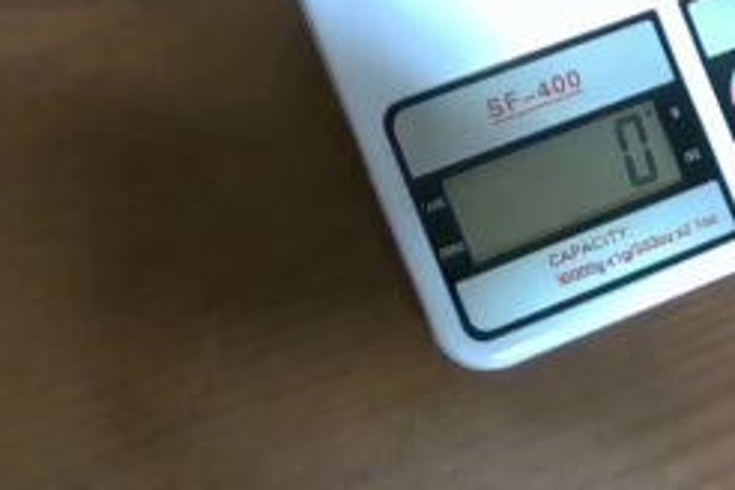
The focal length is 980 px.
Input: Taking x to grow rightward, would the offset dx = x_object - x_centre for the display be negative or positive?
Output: positive
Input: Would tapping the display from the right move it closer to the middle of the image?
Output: yes
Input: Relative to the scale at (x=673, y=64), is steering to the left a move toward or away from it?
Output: away from
